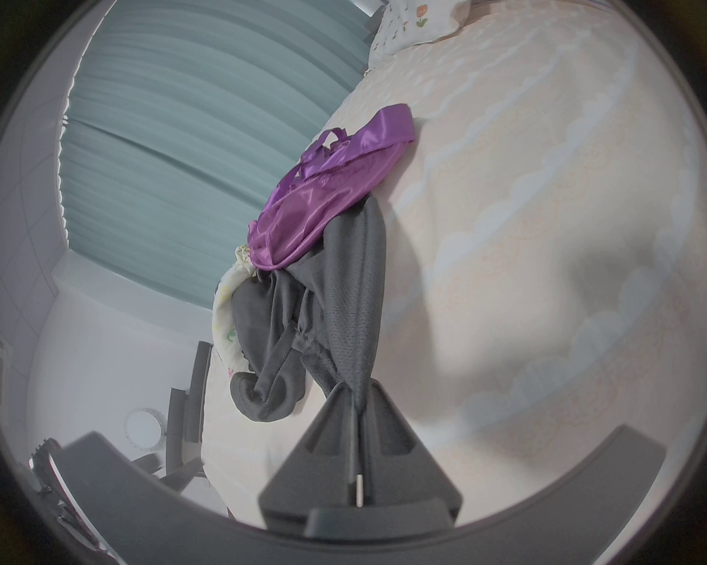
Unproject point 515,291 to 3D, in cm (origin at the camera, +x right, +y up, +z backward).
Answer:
(7.1, -0.4, -6.7)

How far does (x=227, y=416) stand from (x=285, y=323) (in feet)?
1.33

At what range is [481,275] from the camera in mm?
82

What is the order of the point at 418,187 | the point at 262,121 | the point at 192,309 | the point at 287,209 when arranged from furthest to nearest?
the point at 192,309 > the point at 262,121 > the point at 287,209 > the point at 418,187

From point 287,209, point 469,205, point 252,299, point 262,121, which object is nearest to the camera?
point 469,205

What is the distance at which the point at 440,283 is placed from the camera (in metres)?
0.10

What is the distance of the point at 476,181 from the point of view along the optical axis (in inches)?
3.80

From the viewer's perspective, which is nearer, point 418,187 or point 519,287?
point 519,287

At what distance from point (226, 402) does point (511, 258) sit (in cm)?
58.3

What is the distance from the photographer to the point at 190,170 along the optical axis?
103.7cm

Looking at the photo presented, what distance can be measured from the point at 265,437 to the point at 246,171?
1586 mm

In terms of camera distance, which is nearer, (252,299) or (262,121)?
(252,299)

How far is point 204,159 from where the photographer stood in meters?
1.02

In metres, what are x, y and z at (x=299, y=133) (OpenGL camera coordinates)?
(-0.368, 1.029, -1.083)

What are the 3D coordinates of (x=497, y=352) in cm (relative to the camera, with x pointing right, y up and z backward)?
(6.1, -2.9, -6.6)

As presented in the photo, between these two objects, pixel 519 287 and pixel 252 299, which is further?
pixel 252 299

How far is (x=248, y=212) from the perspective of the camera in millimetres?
1427

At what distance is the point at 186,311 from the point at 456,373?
2.91m

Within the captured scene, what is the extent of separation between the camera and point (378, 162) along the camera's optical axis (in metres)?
0.16

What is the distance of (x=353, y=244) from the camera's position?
0.14 meters

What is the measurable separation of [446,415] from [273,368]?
0.473 ft

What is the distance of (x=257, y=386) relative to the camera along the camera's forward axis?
15.2cm

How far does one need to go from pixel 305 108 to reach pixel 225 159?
0.67 meters
